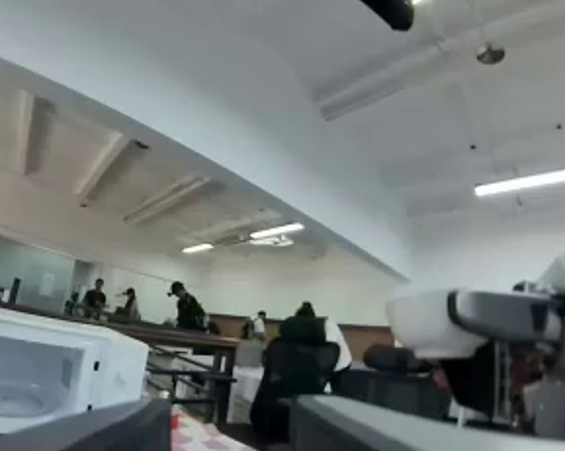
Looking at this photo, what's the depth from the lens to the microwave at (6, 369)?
Roughly 53.6cm from the viewpoint.
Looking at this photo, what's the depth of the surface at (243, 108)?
Roughly 253.3cm from the viewpoint.
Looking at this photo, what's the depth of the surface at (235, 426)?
Roughly 156.9cm from the viewpoint.
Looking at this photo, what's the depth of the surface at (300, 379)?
Roughly 167.2cm from the viewpoint.
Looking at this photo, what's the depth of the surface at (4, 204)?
Roughly 456.7cm from the viewpoint.
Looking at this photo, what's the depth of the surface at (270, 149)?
Roughly 270.6cm from the viewpoint.
